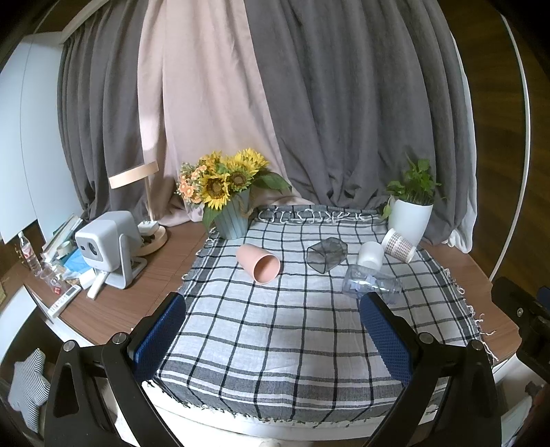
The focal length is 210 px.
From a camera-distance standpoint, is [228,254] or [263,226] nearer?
[228,254]

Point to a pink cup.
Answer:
[258, 263]

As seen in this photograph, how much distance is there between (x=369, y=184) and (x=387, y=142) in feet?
0.54

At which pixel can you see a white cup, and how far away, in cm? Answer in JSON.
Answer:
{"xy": [370, 254], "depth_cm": 46.0}

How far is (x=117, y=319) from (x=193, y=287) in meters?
0.22

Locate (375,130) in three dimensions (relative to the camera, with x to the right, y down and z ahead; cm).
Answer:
(30.9, -31.0, 52.6)

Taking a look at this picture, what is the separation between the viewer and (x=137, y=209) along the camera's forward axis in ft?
2.73

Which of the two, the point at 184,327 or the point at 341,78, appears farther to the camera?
the point at 341,78

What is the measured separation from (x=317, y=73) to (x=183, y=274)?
0.70 meters

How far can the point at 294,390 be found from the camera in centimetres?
25.8

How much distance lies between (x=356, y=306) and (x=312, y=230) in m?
0.34

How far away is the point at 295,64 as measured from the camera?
0.47m

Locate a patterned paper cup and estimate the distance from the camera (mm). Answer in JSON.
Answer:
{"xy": [398, 245], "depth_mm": 496}

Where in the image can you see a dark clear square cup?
(326,254)

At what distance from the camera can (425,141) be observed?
472 millimetres

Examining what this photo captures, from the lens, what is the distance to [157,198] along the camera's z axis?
778 millimetres

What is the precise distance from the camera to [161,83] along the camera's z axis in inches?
21.00

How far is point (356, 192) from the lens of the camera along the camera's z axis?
2.158 ft

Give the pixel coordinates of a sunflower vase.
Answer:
[231,203]

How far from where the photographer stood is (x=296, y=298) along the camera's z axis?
0.44 metres

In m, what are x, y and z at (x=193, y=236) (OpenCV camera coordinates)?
(-0.284, 0.010, 0.719)

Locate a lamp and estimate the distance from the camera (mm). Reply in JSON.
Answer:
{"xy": [134, 175], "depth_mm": 503}
